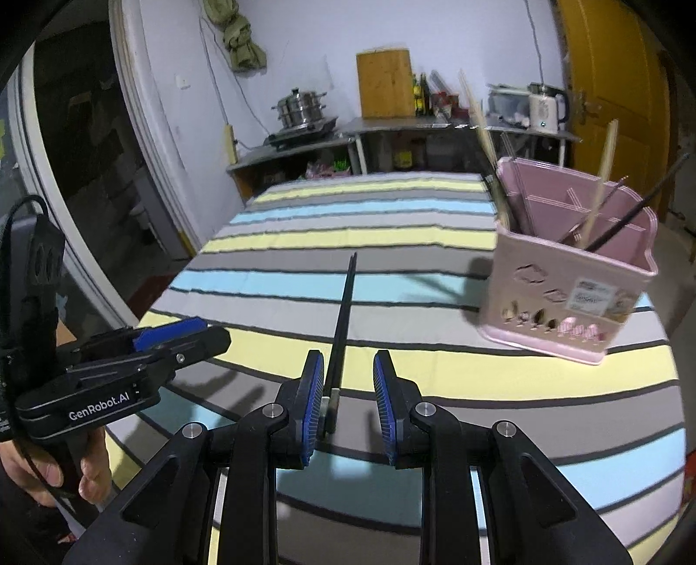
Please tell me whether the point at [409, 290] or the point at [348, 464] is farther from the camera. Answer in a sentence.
Of the point at [409, 290] and the point at [348, 464], the more remote from the camera is the point at [409, 290].
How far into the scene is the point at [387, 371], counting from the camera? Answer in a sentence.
From the viewpoint of this photo, the point at [387, 371] is 103 millimetres away.
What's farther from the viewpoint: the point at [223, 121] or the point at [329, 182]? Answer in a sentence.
Between the point at [329, 182] and the point at [223, 121], the one that lies farther from the camera is the point at [223, 121].
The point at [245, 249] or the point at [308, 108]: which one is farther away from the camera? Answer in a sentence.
Measured from the camera, the farther of the point at [245, 249] and the point at [308, 108] is the point at [308, 108].
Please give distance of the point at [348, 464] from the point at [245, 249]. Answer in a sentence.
Going straight from the point at [348, 464] to the point at [245, 249] covers 381 millimetres.
